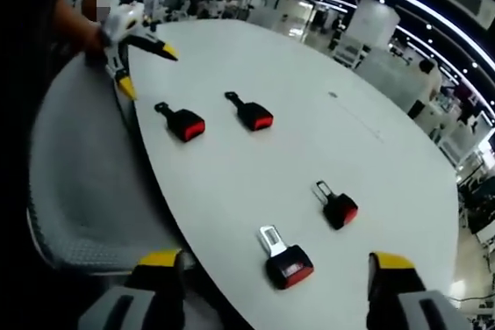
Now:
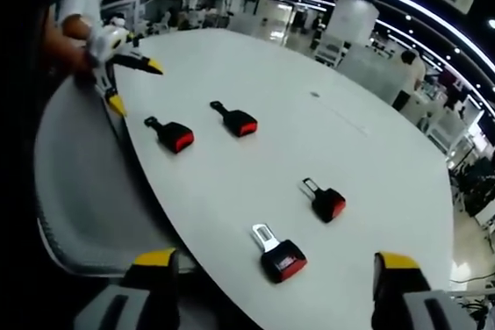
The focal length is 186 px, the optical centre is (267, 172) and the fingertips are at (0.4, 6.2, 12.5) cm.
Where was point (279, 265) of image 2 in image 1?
[284, 271]
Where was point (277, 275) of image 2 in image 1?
[282, 281]
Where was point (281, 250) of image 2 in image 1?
[288, 255]
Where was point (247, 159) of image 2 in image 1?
[259, 155]
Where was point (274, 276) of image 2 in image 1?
[278, 282]
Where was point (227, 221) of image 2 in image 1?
[234, 220]
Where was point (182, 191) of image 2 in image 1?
[188, 184]
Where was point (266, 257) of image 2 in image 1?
[272, 262]
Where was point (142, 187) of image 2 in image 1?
[147, 177]
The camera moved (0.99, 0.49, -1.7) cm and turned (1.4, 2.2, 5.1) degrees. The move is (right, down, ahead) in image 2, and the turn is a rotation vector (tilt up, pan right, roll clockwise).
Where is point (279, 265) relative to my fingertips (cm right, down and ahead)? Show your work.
Same point in image 1: (284, 271)
Lens distortion: too large to triangulate
Depth by eye ~ 21.3 cm
Right of the camera ~ 1.4 cm
Down from the camera ~ 11.7 cm
Offset = (right, down, depth) - fingertips = (1.4, 11.7, 21.3) - (0.4, 6.2, 12.5) = (1.0, 5.5, 8.8) cm
Between the fingers? no
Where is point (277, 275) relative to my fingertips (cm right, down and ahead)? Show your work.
Same point in image 1: (282, 281)
Lens distortion: too large to triangulate
Depth by eye ~ 20.8 cm
Right of the camera ~ 1.2 cm
Down from the camera ~ 12.9 cm
Offset = (right, down, depth) - fingertips = (1.2, 12.9, 20.8) - (0.4, 6.2, 12.5) = (0.8, 6.7, 8.3) cm
Between the fingers? no
